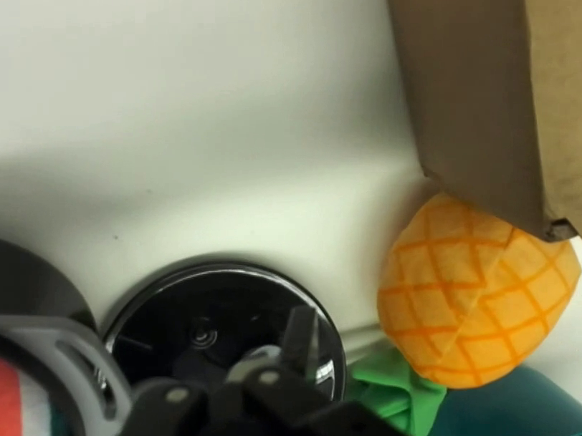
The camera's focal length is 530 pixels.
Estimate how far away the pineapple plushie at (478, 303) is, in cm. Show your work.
Actual span ≈ 8.3 cm
Opposite edges: (382, 266), (550, 331)
Span in pixels = √((550 − 382)² + (331 − 266)²) = 180 px
Depth = focal length × actual span ÷ span in pixels = 530 × 8.3 ÷ 180 = 24.4 cm
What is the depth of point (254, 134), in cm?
23.6
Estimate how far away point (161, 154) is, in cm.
22.7
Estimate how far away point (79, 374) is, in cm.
17.9
